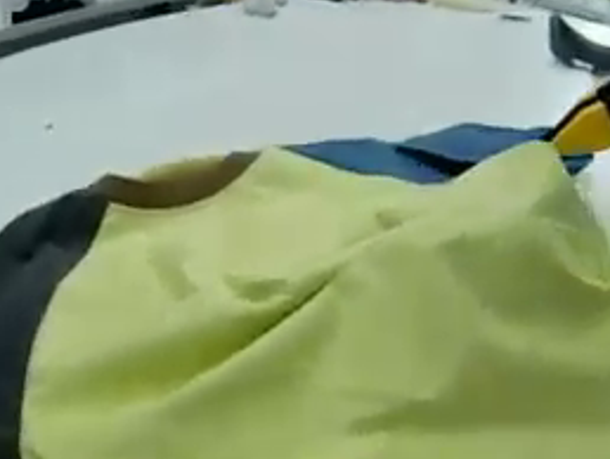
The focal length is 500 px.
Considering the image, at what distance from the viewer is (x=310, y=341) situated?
19.7 cm

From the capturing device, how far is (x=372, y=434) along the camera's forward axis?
0.172 metres

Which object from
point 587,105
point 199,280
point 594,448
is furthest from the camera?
point 587,105

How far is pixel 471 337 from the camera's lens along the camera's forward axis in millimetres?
188

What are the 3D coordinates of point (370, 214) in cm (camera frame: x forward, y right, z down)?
(30.2, 3.9, -0.9)

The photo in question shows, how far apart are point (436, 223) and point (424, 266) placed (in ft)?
0.071

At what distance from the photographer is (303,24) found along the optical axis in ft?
3.046

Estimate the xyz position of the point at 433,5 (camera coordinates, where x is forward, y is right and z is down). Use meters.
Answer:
(1.348, 0.384, -0.661)

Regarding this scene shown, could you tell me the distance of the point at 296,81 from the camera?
0.571 m

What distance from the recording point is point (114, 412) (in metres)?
0.176

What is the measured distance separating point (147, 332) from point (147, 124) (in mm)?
293

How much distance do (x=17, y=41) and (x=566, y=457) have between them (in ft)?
8.456

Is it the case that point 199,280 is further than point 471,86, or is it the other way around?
point 471,86

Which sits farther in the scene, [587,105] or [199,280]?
[587,105]

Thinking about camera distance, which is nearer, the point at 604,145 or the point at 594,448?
the point at 594,448

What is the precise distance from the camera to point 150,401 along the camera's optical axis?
18.1 centimetres

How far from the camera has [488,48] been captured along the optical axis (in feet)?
2.648

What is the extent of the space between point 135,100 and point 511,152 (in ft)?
1.372

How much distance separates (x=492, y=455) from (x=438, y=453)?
0.021 m

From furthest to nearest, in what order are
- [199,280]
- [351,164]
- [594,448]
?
[351,164] > [199,280] > [594,448]

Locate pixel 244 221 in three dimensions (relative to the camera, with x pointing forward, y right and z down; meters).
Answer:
(0.291, -0.035, -0.005)

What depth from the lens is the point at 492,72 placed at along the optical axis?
0.651 meters

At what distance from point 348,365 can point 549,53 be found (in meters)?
0.883
